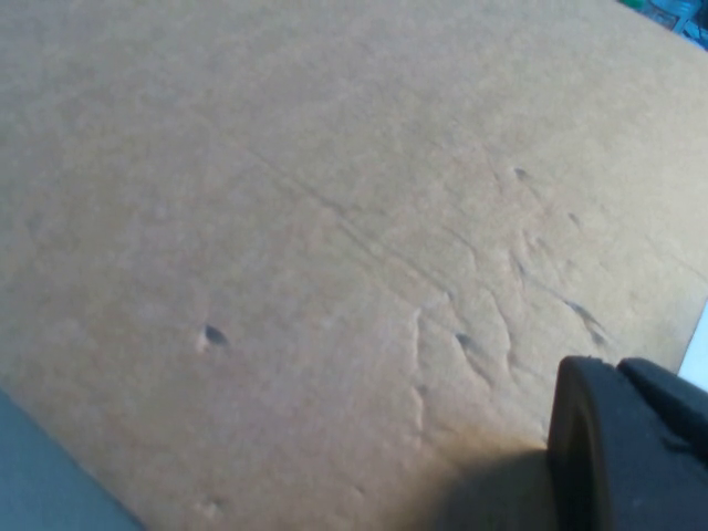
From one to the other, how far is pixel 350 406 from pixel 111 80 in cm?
8.4

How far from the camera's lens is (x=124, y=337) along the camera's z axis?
0.343ft

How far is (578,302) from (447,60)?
79 millimetres

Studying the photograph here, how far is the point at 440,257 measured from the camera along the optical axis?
133 millimetres

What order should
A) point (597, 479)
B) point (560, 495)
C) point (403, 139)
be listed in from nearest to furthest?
point (597, 479) < point (560, 495) < point (403, 139)

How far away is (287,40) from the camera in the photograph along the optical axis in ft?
0.54

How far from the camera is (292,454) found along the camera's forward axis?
3.95 inches

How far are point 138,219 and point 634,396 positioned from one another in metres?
0.09

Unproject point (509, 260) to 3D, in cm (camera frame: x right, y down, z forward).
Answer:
(3.3, -0.3, 13.8)

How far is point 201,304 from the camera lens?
0.11 meters

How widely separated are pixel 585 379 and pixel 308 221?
0.06 meters

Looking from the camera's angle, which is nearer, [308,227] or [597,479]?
[597,479]

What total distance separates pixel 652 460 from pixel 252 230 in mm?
76

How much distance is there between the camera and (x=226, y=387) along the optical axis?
10.4 centimetres

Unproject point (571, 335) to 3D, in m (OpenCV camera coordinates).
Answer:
(0.043, 0.012, 0.130)

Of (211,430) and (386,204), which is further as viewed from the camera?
(386,204)

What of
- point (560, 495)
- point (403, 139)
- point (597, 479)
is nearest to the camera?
point (597, 479)

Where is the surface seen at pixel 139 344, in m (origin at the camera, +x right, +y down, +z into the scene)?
(-0.032, 0.011, 0.105)

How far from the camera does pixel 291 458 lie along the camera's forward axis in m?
0.10

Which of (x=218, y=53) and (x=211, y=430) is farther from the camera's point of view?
(x=218, y=53)

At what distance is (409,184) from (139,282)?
0.06 metres

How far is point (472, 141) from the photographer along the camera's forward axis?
0.16 metres

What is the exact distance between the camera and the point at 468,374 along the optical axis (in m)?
0.12
